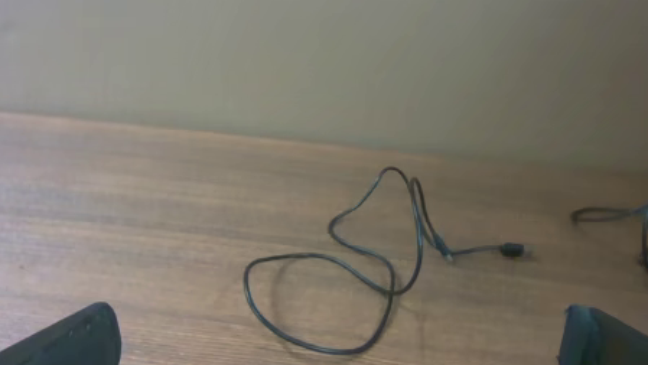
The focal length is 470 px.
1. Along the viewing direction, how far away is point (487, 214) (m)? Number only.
0.503
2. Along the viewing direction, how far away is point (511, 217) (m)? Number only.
0.500
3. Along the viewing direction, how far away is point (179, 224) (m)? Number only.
0.448
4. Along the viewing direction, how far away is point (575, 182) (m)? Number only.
0.582
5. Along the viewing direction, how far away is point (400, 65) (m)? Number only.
0.592
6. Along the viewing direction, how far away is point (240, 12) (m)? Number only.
0.578
